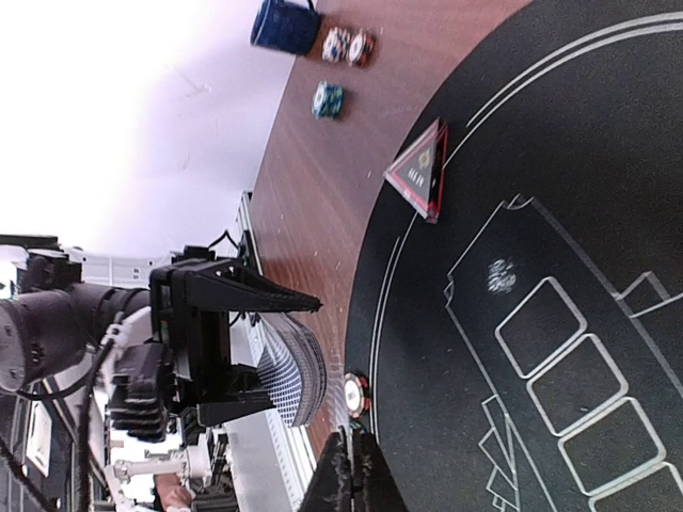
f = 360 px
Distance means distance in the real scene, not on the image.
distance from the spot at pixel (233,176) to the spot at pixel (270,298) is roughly 61 centimetres
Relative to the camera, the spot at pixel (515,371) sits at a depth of 17 centimetres.
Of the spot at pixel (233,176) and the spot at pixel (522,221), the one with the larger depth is the spot at pixel (233,176).
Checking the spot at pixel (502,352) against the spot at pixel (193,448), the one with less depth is the spot at pixel (502,352).
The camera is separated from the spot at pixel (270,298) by 21 centimetres.
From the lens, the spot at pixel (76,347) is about 19 centimetres away.
